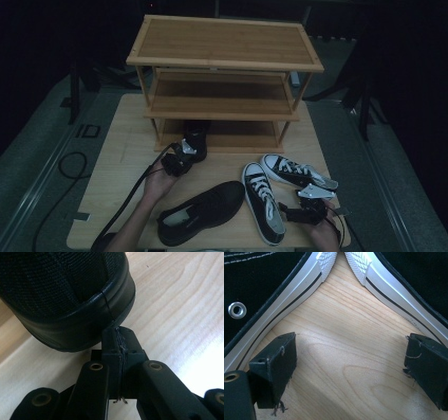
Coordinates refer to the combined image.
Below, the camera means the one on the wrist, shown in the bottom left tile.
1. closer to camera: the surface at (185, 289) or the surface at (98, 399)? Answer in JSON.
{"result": "surface at (98, 399)"}
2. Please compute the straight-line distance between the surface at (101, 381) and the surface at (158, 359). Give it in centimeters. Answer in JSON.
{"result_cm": 7.8}
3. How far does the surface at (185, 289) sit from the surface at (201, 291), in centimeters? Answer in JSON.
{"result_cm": 1.3}
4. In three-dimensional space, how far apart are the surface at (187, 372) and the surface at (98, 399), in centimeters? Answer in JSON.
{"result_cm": 9.5}
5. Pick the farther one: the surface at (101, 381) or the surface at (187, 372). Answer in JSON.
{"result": "surface at (187, 372)"}
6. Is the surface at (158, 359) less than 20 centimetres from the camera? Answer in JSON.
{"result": true}
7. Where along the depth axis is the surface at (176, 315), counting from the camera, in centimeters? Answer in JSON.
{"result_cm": 14.0}
